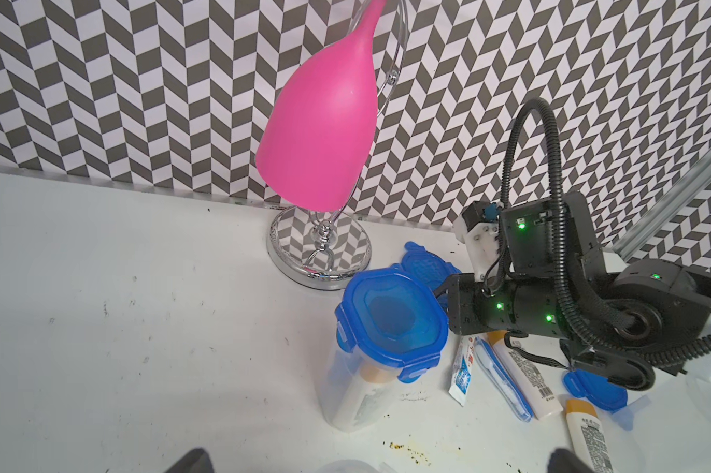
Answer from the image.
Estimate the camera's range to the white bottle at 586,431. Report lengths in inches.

15.9 inches

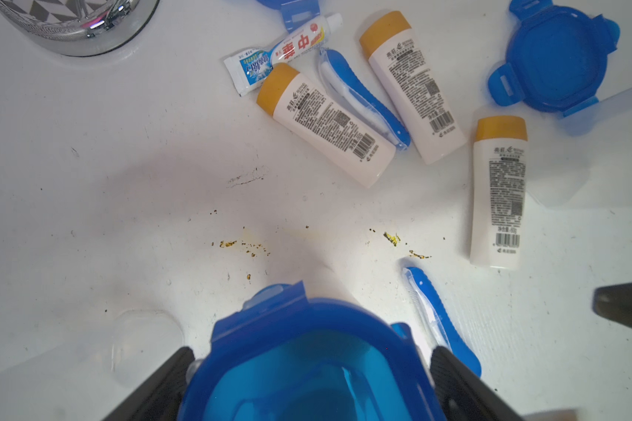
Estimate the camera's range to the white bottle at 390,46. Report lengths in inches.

8.1 inches

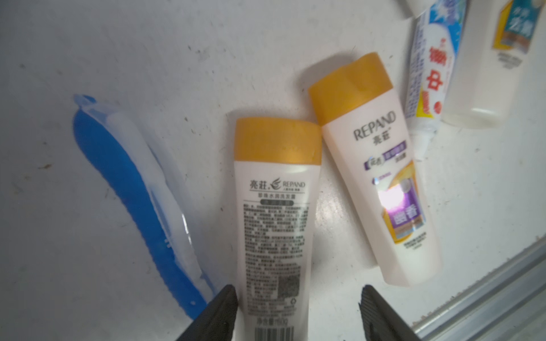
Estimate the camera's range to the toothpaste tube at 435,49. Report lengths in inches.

4.4 inches

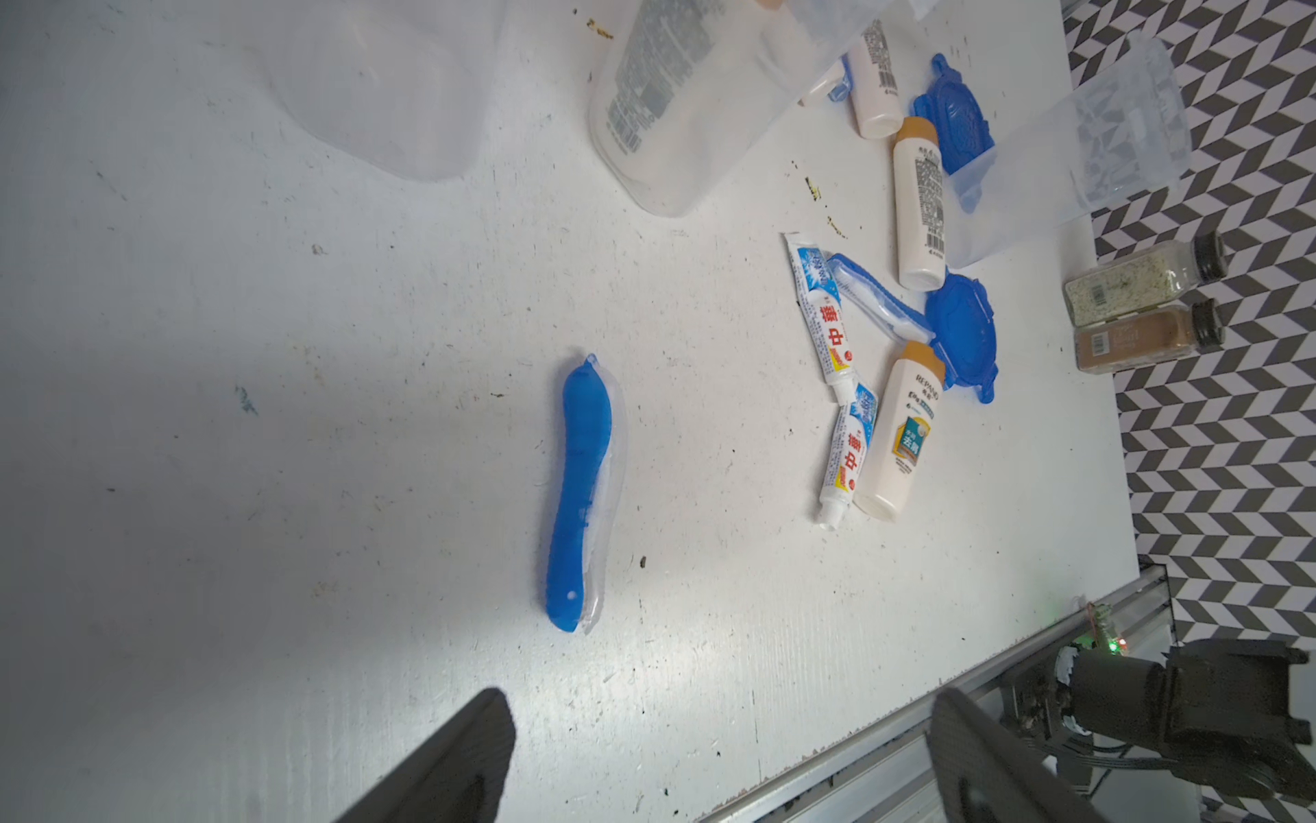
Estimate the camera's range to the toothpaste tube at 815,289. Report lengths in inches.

11.4 inches

